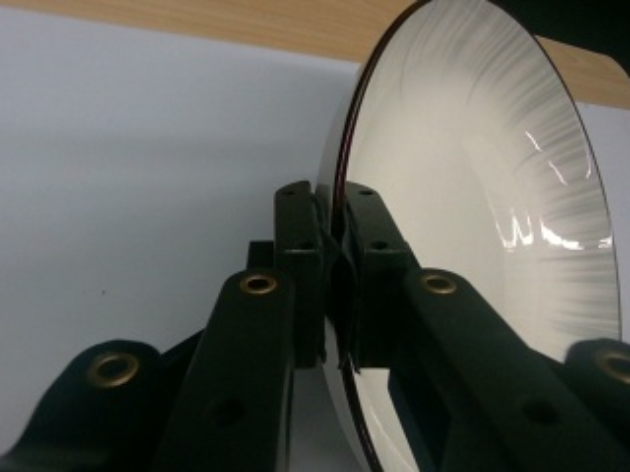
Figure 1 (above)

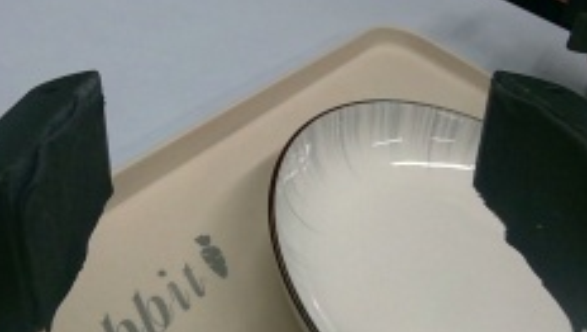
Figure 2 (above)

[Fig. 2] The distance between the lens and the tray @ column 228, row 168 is 9.8 inches.
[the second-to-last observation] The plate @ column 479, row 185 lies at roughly 7.8 inches from the camera.
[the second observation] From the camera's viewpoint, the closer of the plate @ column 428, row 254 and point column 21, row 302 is point column 21, row 302.
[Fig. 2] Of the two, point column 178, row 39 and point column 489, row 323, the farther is point column 178, row 39.
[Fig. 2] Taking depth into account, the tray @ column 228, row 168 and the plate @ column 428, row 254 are 3.8 inches apart.
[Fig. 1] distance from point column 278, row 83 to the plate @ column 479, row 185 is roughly 4.1 inches
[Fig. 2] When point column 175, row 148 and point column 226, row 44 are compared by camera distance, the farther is point column 226, row 44.
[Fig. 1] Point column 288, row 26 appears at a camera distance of 9.6 inches.
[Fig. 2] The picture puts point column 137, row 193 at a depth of 8.7 inches.
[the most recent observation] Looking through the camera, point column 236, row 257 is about 8.5 inches away.
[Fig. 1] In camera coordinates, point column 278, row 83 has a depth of 7.6 inches.
